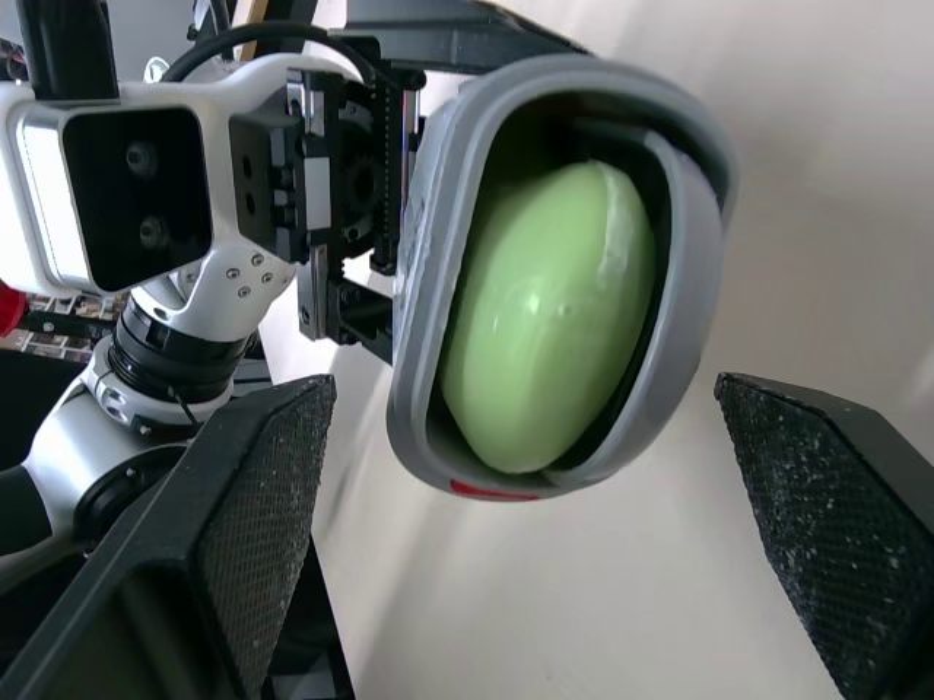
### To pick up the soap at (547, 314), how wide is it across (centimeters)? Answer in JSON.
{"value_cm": 2.5}

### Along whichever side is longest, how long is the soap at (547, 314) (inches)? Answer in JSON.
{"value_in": 1.8}

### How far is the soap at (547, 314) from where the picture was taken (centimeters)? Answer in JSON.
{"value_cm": 7.0}

